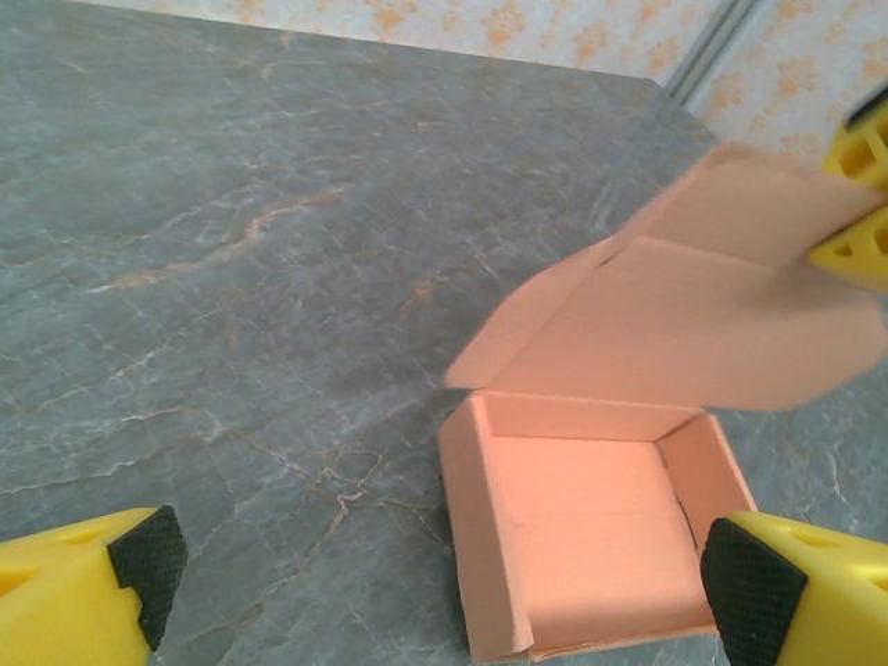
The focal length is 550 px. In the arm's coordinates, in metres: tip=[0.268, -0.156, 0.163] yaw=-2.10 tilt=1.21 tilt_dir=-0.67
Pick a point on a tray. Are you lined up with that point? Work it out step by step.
Tray: at (597, 527)
Going straight down, the gripper lands: below the picture
Error right in the picture ≈ 0.136 m
Error up in the picture ≈ 0.077 m
Picture right, in the arm's axes = (cos(yaw), sin(yaw)) = (cos(-2.10), sin(-2.10)) = (-0.505, -0.863)
Picture up, in the arm's axes = (-sin(yaw), cos(yaw)) = (0.863, -0.505)
Move = error right * picture right + error up * picture up = 0.136 * (-0.505, -0.863) + 0.077 * (0.863, -0.505) = (-0.002, -0.156) m
New position = tip + move = (0.268, -0.156) + (-0.002, -0.156) = (0.266, -0.312) m
Length of the move = sqrt((-0.002)^2 + (-0.156)^2) = 0.156 m
Lined up (within 0.02 m)? 0.156 >= 0.02, so no
